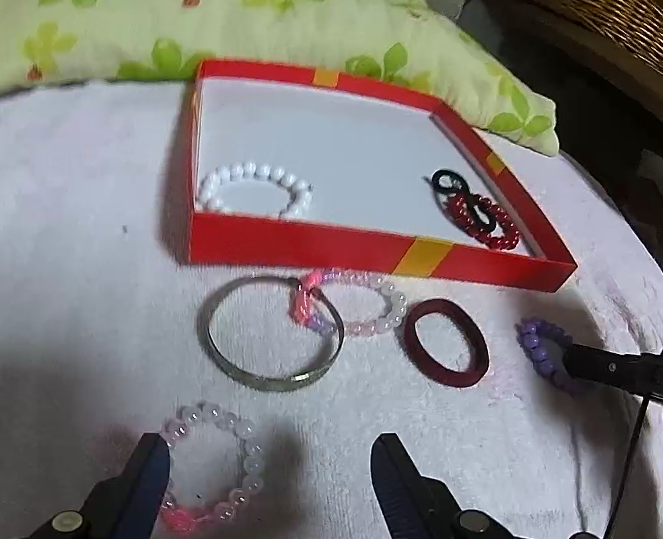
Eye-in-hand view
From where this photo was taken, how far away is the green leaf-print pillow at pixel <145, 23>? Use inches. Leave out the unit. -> 13.1
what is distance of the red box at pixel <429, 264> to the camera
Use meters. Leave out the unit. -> 0.236
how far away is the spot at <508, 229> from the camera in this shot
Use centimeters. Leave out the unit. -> 31.5
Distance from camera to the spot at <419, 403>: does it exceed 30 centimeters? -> no
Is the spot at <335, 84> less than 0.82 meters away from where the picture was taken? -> yes
